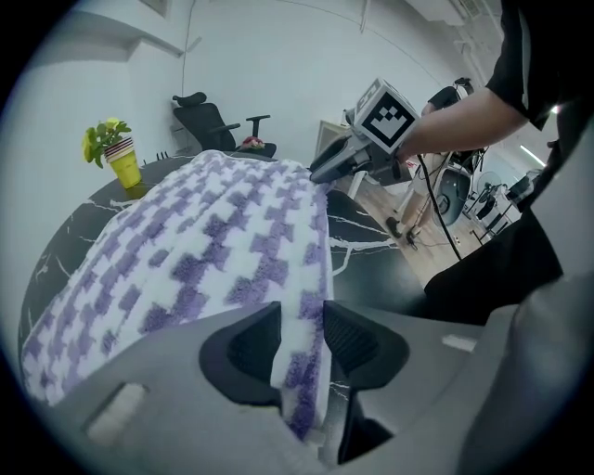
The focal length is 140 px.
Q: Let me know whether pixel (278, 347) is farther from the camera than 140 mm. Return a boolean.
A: false
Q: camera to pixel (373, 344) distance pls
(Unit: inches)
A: That's 1.9 in.
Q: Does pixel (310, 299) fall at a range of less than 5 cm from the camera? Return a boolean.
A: false
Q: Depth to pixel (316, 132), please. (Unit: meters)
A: 1.554 m or so.
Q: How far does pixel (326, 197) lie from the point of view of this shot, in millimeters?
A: About 226 mm.
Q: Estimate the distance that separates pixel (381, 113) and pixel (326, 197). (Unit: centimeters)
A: Looks like 14.3 cm.
